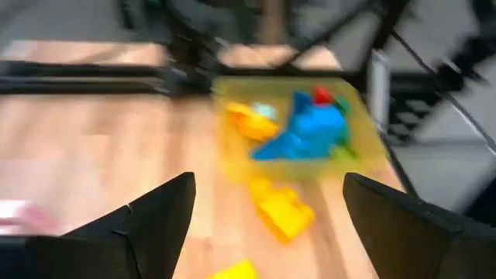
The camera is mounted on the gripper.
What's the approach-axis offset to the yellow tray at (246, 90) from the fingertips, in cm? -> Approx. 38.9 cm.
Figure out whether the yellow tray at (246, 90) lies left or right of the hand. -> Hmm, left.
